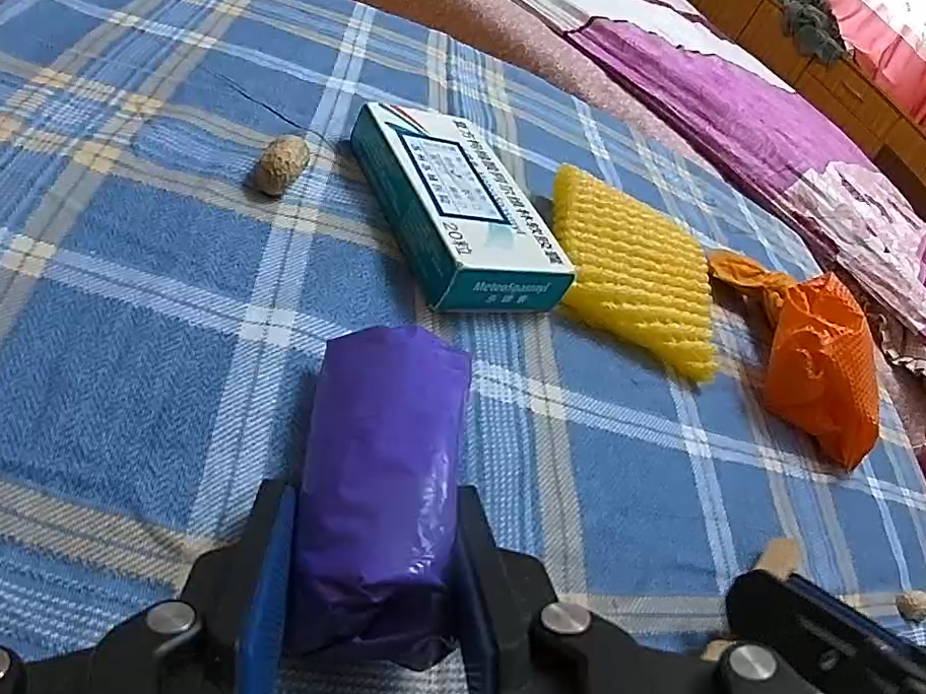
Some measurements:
The small box and the blue checked cloth: which one is nearer to the camera?
Options: the small box | the blue checked cloth
Answer:
the blue checked cloth
the purple plastic packet, width
Options: 0.029m | 0.106m | 0.055m | 0.204m
Answer:
0.029m
So how far away from us is the purple plastic packet in this picture?
Options: 0.101m | 0.185m
Answer:
0.101m
